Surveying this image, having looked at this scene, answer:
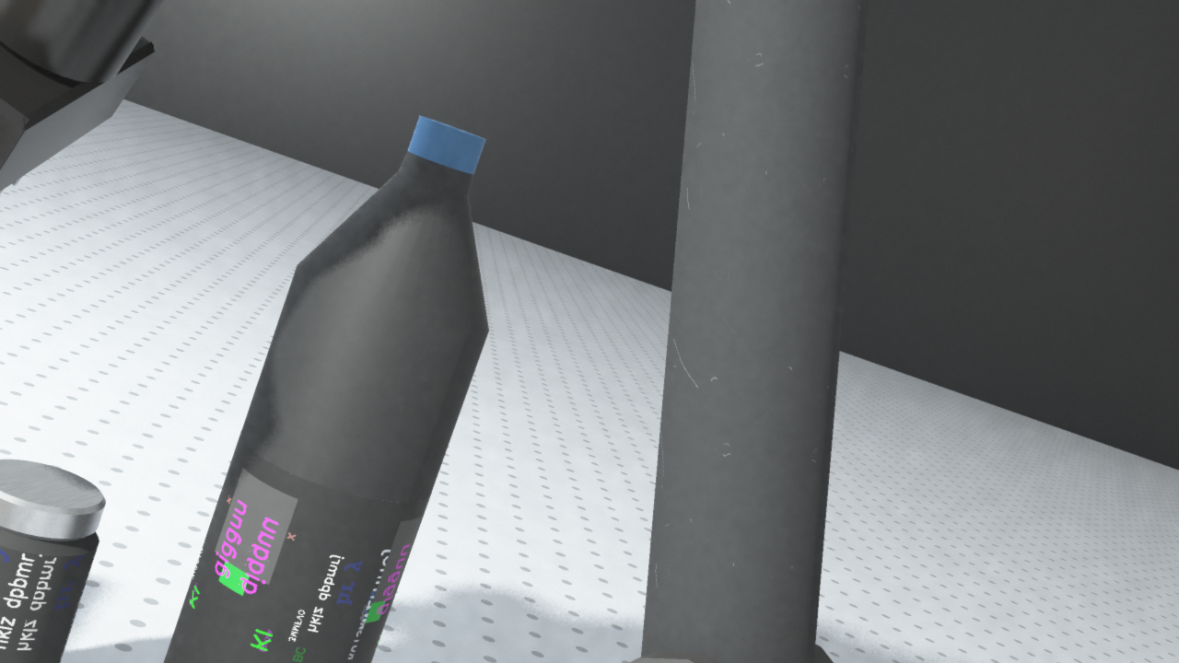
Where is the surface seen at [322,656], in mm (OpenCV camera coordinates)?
(-114, 138, 610)

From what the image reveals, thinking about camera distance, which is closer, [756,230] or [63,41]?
[756,230]

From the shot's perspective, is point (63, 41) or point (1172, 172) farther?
point (1172, 172)

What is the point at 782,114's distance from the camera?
357 mm

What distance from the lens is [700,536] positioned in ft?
1.175

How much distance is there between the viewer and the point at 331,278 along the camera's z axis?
59.1 cm

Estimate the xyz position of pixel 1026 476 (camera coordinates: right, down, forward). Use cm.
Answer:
(85.7, 28.4, 281.0)

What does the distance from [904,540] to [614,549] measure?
618 mm

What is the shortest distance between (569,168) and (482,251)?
0.763 meters

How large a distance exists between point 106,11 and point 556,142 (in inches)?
138.46

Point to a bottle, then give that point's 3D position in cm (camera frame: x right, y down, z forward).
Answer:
(346, 425), at (-10.0, 3.9, 59.0)

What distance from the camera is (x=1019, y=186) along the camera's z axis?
4103mm

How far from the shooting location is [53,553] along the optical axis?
59.9cm

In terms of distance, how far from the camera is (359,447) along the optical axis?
592 millimetres

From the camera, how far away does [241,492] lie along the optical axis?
1.989 feet

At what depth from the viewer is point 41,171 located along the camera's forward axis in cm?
215.4

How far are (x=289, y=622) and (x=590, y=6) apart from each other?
3.462 meters

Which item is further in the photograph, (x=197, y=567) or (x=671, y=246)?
(x=671, y=246)
